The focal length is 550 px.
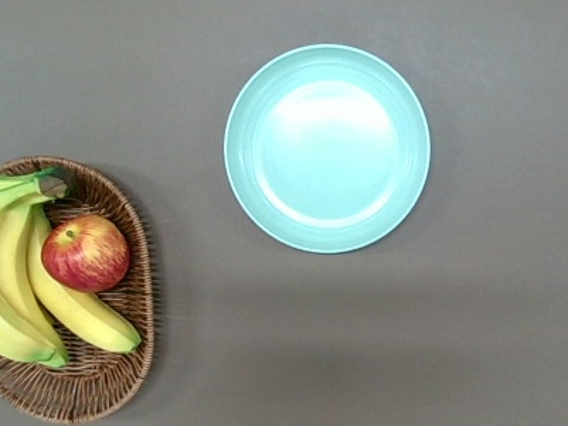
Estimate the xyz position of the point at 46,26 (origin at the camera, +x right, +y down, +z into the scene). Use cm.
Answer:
(-23.8, -18.7, 58.4)

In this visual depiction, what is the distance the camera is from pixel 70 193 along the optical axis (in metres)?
0.58

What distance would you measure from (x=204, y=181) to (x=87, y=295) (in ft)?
0.53

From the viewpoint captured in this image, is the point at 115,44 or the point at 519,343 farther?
the point at 115,44

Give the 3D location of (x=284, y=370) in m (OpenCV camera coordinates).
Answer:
(0.000, 0.168, 0.577)

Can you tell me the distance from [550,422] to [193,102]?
1.624 feet

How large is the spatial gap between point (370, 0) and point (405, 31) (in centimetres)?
4.5

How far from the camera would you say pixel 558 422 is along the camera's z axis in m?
0.54

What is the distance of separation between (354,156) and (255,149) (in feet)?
0.32

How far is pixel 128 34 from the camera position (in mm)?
572

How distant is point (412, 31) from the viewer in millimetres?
531

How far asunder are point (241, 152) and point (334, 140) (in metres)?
0.09

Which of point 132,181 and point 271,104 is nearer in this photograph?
point 271,104

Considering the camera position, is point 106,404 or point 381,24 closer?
point 381,24

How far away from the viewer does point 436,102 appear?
1.748 ft

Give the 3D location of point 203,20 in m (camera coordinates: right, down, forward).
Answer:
(-0.078, -0.189, 0.560)

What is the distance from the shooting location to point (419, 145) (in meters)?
0.52

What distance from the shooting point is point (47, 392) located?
0.60 metres

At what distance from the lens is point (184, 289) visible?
0.59 m

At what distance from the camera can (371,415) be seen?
0.57 metres

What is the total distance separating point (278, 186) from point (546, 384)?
34.4cm
